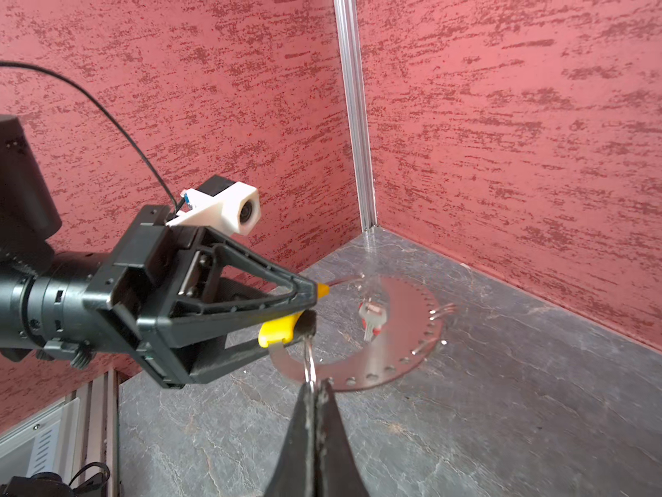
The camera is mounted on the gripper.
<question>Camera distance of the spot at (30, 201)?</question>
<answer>approx. 13 cm</answer>
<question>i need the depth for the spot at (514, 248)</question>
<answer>approx. 56 cm</answer>
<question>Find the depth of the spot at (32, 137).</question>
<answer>approx. 38 cm</answer>
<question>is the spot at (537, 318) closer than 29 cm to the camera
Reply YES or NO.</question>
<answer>NO</answer>
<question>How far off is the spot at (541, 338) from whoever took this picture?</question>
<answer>approx. 48 cm</answer>
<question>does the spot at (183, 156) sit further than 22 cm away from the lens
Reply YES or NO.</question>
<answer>YES</answer>
